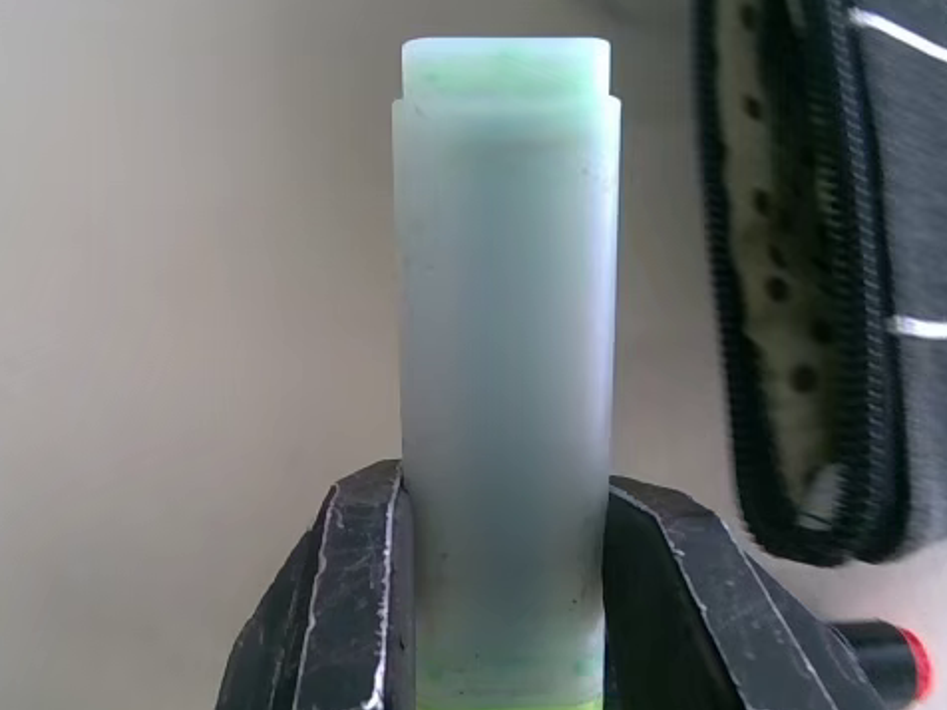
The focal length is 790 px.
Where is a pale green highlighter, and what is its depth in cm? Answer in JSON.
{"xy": [504, 122], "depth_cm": 7.8}
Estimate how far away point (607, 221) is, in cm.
8.4
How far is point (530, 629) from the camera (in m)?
0.088
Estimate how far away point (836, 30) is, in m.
0.123
